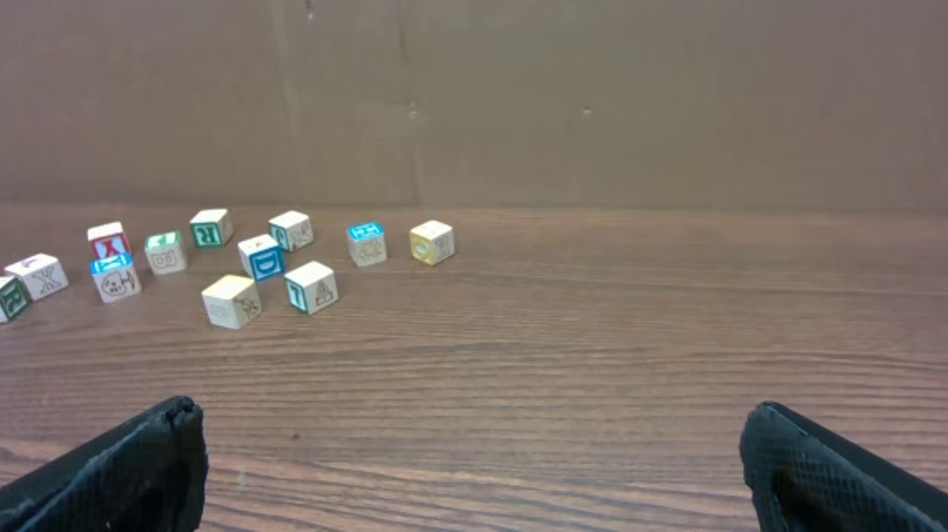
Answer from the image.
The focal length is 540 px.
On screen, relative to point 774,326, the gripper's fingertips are lower.
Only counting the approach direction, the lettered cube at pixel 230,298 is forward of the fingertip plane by 294 mm.
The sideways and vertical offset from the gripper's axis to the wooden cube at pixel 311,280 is 148 mm to the left and 154 mm down.
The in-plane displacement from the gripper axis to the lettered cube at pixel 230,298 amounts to 206 mm to the left and 156 mm down.
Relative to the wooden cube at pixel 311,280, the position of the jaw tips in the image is lower.
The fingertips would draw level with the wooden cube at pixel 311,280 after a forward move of 320 mm.
